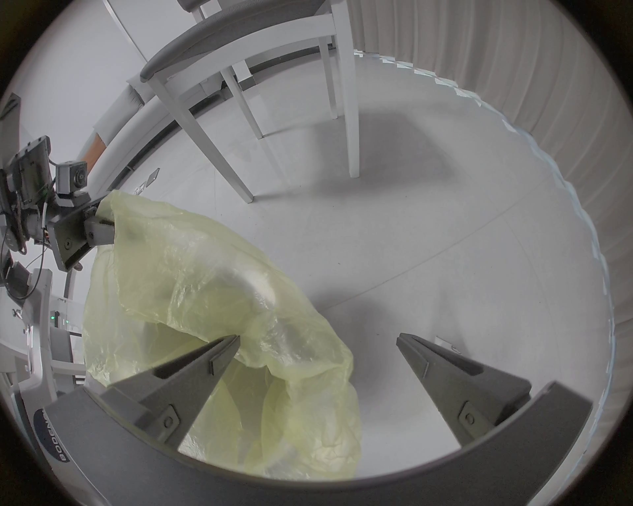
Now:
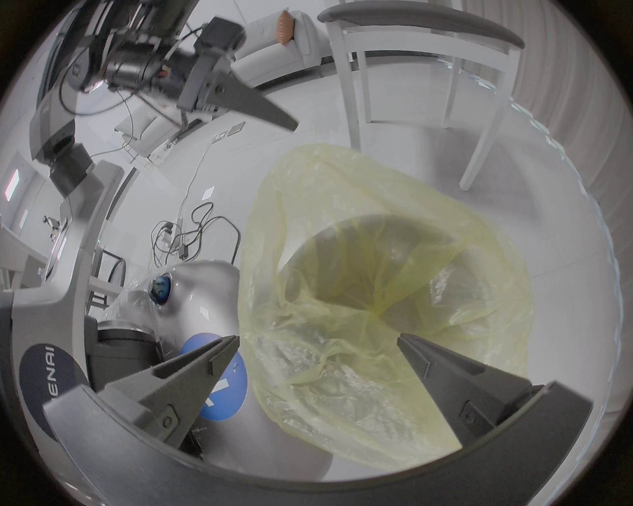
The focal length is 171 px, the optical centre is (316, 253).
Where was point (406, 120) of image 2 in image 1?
[297, 123]
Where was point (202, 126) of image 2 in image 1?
[127, 180]
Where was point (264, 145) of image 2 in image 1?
[174, 190]
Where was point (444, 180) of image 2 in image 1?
[334, 174]
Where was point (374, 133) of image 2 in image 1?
[264, 147]
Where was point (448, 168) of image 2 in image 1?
[337, 159]
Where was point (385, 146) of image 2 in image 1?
[274, 158]
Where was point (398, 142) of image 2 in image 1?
[286, 150]
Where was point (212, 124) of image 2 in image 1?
[135, 175]
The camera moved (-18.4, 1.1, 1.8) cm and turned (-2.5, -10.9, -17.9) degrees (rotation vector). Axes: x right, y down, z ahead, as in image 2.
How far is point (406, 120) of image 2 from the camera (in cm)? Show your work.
Match in image 1: (297, 123)
Lens distortion: too large to triangulate
Depth ≈ 57.6 cm
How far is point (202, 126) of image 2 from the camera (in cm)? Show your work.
Match in image 1: (127, 180)
Lens distortion: too large to triangulate
Depth ≈ 140.4 cm
